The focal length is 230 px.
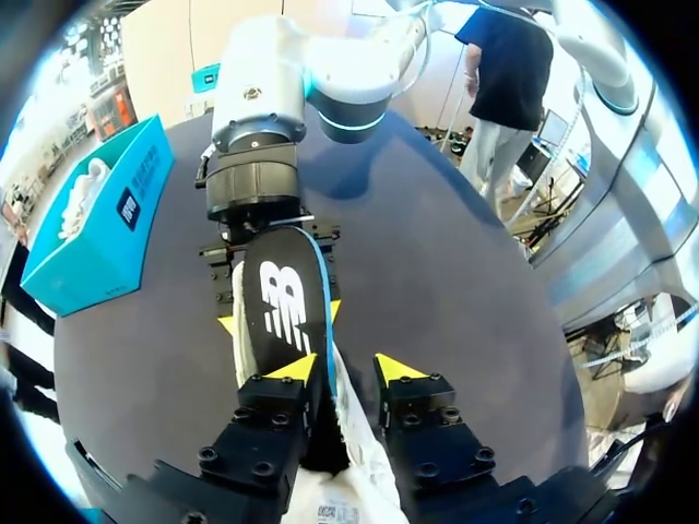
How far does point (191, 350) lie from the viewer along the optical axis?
0.703 feet

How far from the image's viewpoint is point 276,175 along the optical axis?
0.422 feet

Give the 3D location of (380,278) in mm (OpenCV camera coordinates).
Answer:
(42, 14, 290)

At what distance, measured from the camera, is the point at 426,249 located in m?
0.323

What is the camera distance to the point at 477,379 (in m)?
0.229

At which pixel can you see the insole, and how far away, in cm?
[279, 311], 13.8 cm

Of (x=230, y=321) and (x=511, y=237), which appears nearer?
(x=230, y=321)

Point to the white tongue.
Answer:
(359, 448)

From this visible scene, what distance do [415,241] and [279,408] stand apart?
0.299 m

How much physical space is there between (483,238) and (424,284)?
0.163 m

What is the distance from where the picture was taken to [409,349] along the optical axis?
246 millimetres

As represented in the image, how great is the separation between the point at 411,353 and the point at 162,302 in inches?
12.88

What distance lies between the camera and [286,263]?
0.135 meters

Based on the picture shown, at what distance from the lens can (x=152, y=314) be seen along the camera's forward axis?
0.738 feet

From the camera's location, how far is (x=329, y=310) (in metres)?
0.130

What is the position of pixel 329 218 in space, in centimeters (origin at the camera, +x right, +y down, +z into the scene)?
(-2.7, -7.1, 33.3)

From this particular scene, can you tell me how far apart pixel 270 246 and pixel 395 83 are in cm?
22.1

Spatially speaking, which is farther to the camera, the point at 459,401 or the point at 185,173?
the point at 185,173

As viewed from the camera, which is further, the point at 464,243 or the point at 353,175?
the point at 353,175
